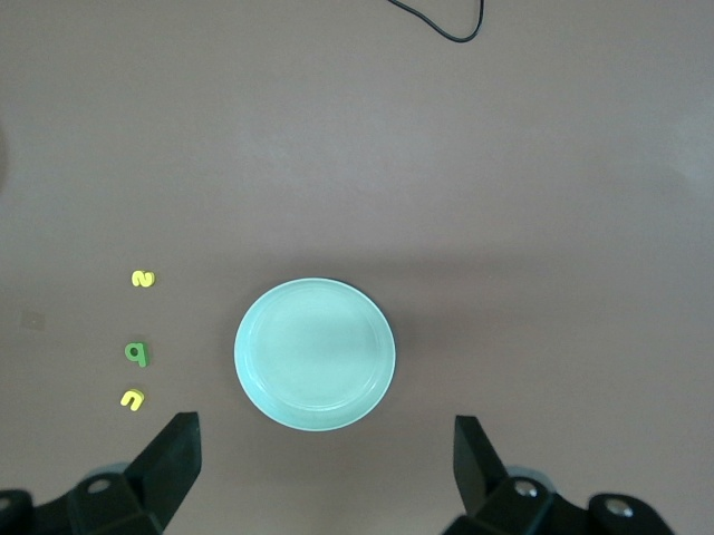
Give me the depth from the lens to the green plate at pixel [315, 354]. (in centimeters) 55.2 centimetres
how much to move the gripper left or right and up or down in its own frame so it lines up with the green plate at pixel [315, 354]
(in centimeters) Left: 4.3 centimetres; down: 9.5 centimetres
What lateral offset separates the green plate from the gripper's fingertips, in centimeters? Left: 4.3 centimetres
